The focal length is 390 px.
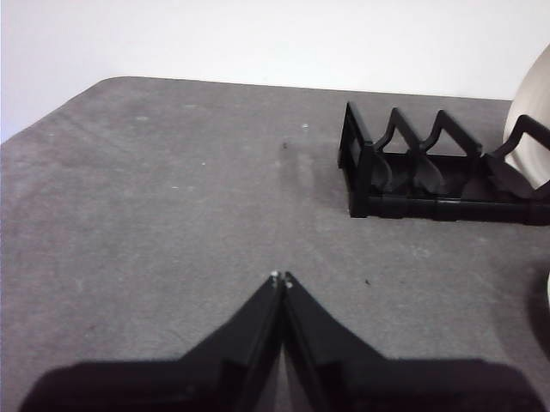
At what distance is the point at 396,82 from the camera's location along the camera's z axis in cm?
73.1

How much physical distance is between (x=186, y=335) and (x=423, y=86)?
2.158ft

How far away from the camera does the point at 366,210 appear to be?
0.381 m

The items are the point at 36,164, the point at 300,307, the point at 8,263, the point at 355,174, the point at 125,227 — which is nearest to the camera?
the point at 300,307

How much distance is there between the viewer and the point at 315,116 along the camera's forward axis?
61.0 cm

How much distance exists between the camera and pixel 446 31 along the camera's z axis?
68.2cm

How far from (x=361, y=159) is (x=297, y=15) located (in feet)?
1.376

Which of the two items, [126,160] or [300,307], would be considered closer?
[300,307]

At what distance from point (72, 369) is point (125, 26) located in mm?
742

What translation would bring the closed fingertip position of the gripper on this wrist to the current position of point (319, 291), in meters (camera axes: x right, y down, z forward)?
(0.028, 0.035, 0.173)

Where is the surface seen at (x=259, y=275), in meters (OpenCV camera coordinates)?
(-0.017, 0.055, 0.307)

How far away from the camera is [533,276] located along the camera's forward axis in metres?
0.322

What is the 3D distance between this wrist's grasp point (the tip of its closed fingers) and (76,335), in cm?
19.3

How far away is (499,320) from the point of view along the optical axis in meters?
0.281

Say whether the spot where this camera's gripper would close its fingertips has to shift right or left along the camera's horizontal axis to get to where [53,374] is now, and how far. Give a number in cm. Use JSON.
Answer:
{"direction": "left", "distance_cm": 3.3}

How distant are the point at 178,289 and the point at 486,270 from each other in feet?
0.818

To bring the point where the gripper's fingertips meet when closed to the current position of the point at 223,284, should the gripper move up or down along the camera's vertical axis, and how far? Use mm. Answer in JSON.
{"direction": "down", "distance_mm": 30}

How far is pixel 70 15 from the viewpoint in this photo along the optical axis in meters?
0.664

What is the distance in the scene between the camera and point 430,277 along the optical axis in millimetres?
315

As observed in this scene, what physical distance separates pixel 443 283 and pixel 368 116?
382mm

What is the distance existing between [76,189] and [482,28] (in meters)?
0.688

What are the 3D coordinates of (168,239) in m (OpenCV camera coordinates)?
(-0.098, 0.028, 0.338)

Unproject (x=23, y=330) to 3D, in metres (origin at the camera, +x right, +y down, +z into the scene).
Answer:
(-0.167, 0.081, 0.253)

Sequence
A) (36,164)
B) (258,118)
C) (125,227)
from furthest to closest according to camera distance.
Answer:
(258,118), (36,164), (125,227)

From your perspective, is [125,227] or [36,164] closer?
[125,227]

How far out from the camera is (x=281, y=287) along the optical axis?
0.117 metres

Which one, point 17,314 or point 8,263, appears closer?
point 17,314
